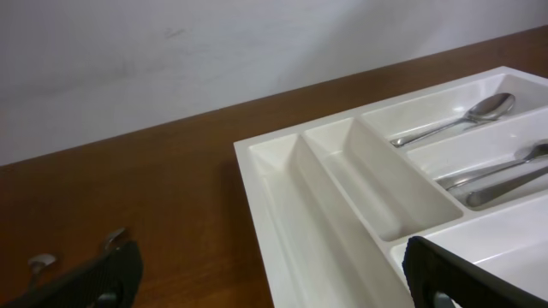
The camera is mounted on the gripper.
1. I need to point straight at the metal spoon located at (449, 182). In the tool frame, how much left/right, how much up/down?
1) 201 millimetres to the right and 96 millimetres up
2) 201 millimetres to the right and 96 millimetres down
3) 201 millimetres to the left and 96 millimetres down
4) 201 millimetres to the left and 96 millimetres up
2)
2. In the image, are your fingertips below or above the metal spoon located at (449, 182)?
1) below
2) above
1)
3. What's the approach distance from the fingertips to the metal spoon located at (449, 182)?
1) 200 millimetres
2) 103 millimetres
1)
